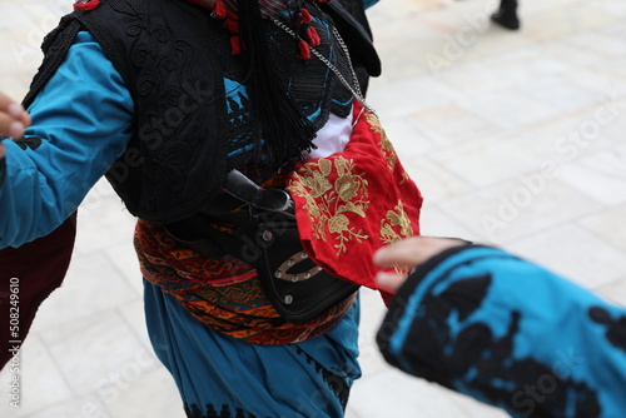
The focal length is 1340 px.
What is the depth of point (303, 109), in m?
1.743
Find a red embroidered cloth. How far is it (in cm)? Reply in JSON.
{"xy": [354, 202], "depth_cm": 175.6}
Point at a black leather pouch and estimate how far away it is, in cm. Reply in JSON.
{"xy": [291, 269], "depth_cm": 181.3}
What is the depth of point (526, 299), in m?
1.233
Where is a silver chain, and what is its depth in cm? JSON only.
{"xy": [332, 65], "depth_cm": 180.4}
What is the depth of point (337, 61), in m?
1.825
